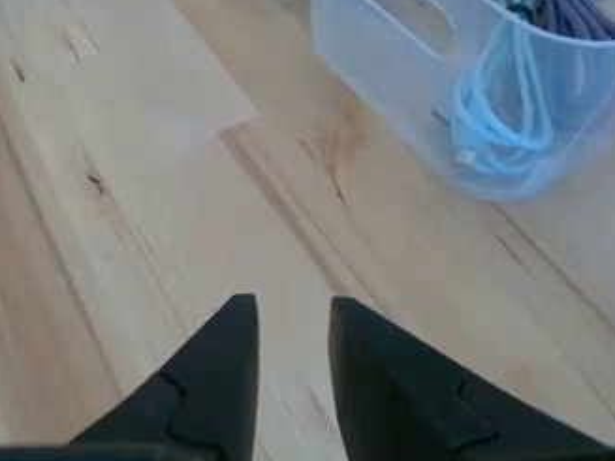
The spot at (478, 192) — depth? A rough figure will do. 232 millimeters.
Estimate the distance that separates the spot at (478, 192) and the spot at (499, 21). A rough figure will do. 77 millimeters.
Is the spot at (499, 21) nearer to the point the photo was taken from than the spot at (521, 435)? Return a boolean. False
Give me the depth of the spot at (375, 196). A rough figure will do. 233 millimeters.
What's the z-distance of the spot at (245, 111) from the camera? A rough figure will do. 253 millimeters.
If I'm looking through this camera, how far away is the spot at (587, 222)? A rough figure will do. 231 millimeters.
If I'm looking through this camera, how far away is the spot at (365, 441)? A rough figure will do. 88 millimeters.
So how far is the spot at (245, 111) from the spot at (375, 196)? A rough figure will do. 66 millimeters.
